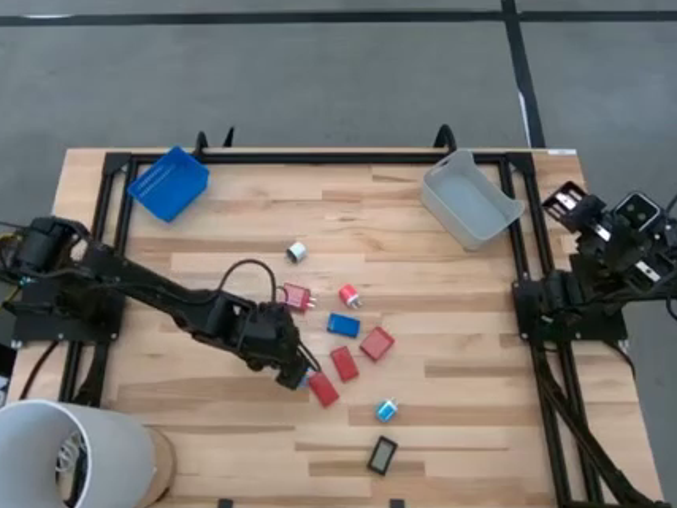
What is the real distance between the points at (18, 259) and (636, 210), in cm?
82.8
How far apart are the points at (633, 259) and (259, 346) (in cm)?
52.2
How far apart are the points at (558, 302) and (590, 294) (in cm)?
5.4
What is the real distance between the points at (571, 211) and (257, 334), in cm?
47.9
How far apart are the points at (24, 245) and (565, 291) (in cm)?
86.9
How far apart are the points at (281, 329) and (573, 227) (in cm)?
43.1
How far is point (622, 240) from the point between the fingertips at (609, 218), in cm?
3.3
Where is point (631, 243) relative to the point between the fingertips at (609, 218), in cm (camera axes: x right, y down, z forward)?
4.1, 3.2, 2.1
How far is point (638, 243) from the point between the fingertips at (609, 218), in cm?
6.0
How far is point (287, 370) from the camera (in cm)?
83.7
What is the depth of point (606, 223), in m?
0.691
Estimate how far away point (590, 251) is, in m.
0.699
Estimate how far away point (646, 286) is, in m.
0.651
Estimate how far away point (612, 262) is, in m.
0.646
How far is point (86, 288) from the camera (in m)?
0.883
